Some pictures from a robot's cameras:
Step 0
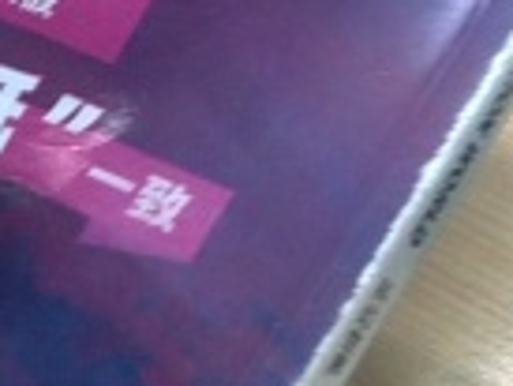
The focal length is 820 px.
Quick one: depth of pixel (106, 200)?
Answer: approximately 114 mm
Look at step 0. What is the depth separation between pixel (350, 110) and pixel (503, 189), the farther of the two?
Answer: approximately 37 mm
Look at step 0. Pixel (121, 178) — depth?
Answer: approximately 114 mm
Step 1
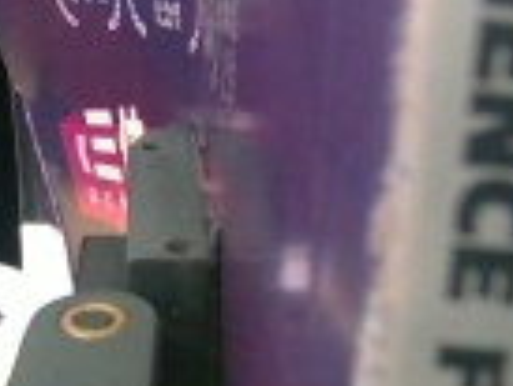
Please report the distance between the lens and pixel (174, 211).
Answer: approximately 92 mm
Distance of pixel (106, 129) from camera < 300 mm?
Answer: yes
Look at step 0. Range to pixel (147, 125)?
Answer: approximately 114 mm
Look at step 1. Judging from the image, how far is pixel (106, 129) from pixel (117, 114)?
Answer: approximately 6 mm
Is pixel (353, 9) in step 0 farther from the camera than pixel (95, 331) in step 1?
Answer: yes
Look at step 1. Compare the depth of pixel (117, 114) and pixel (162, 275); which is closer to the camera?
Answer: pixel (162, 275)
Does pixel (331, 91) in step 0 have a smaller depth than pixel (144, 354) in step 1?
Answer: no
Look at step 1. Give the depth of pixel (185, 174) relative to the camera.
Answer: approximately 103 mm
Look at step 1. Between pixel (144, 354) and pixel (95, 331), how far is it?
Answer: approximately 6 mm
